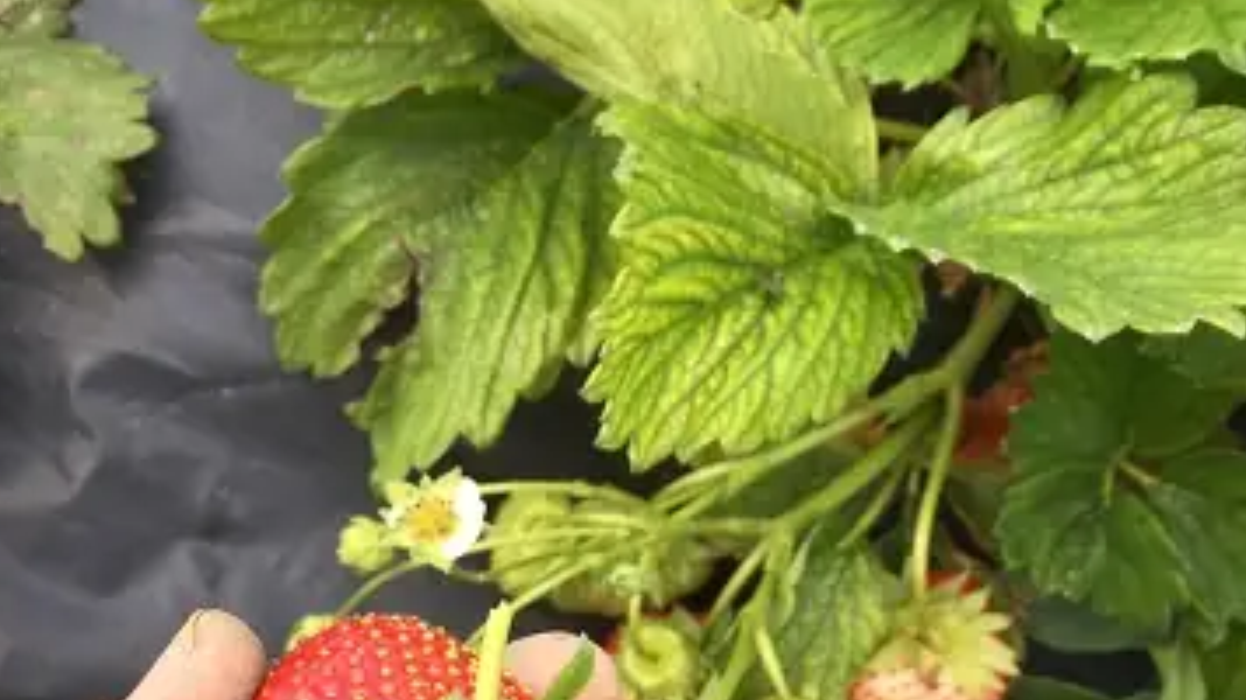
depth reading for the green strawberry leaf at x=715, y=204: 41.6 cm
estimated depth of the thin green stem at x=936, y=491: 46.4 cm
direct distance the thin green stem at x=936, y=491–the dark green leaf at x=498, y=302: 7.2 cm
